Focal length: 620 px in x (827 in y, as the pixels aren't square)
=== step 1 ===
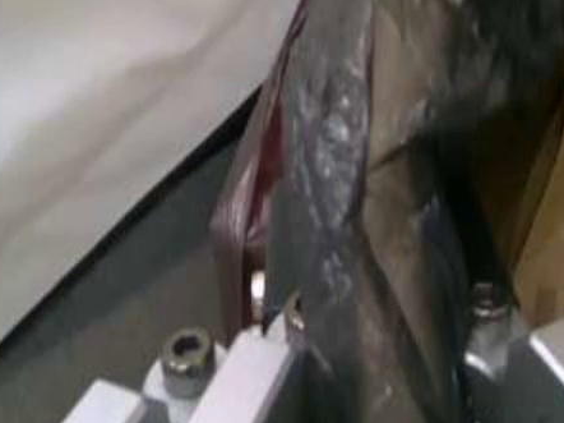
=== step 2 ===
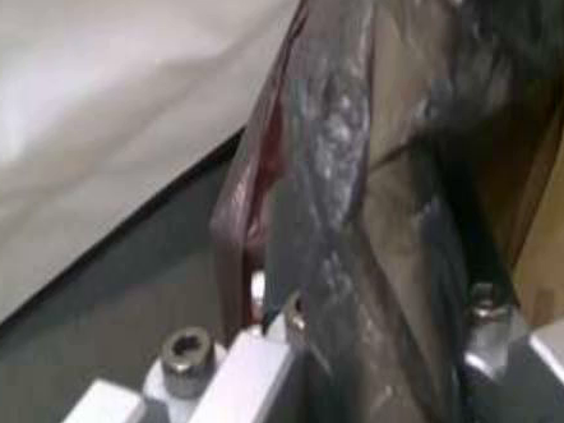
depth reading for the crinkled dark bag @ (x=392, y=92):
0.10 m
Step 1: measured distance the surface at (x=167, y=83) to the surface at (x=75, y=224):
0.07 m
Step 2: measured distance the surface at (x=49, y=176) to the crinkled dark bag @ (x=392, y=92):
0.21 m
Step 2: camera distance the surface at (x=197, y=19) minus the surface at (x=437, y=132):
0.17 m
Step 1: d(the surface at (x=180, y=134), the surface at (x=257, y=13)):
0.06 m
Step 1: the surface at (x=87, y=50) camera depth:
0.24 m
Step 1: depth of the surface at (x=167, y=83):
0.27 m
